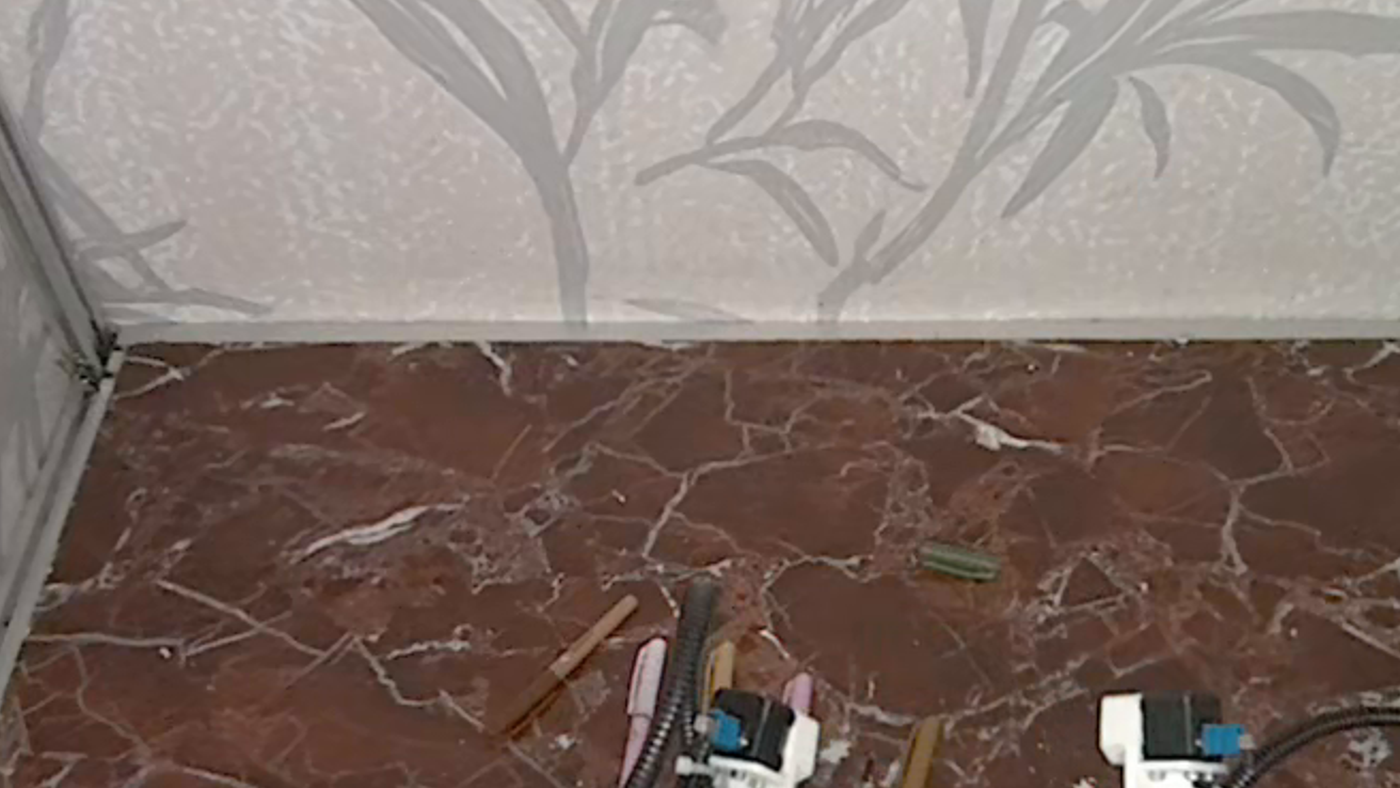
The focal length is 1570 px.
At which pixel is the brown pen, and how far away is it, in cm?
(615, 616), 107.1 cm
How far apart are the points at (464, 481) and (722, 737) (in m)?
0.524
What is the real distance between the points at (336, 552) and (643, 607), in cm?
22.5
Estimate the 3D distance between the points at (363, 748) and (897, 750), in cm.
34.3
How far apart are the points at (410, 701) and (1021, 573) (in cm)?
42.4
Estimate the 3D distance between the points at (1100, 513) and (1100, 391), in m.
0.122
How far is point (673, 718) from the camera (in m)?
0.576
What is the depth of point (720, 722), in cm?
67.6
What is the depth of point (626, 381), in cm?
121.5
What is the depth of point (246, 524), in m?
1.128
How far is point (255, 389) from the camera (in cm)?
121.1
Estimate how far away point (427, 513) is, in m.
1.131
